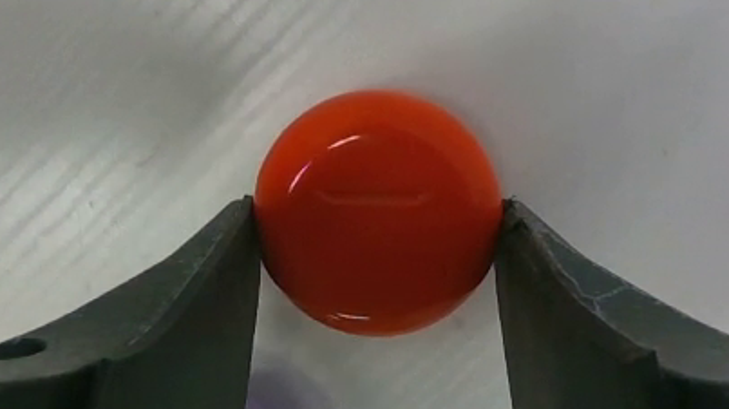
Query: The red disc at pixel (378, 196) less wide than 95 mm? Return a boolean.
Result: true
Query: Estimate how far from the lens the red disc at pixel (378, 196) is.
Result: 13.0 cm, roughly.
